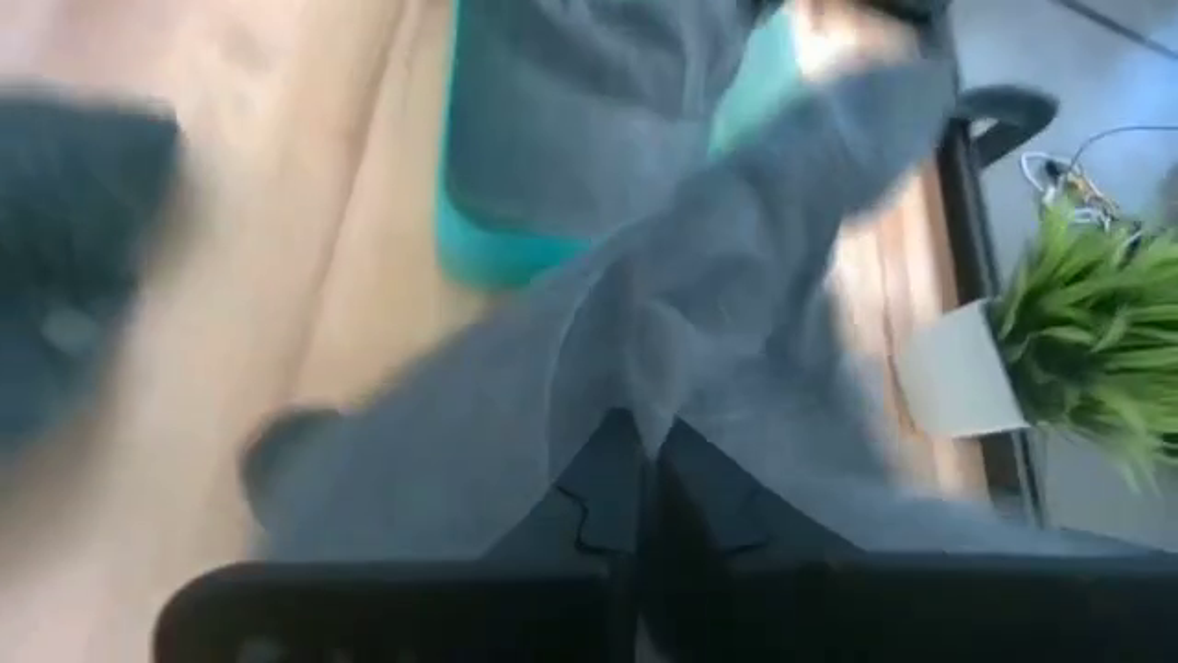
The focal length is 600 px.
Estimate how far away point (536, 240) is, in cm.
24.1
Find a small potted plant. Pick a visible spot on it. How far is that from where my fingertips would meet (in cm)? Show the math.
Where the fingertips would meet: pixel (644, 436), depth: about 10.9 cm
Small potted plant: pixel (1053, 356), depth: about 27.8 cm
Ahead = object depth - fingertip depth = 27.8 - 10.9 = 16.9 cm
Right of the fingertips: about 21.0 cm
Down from the fingertips: about -0.9 cm
Total distance = sqrt(ahead^2 + right^2 + down^2) = sqrt(16.9^2 + 21.0^2 + (-0.9)^2) = 27.0 cm
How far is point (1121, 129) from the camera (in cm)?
224.5
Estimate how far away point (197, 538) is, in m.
0.22
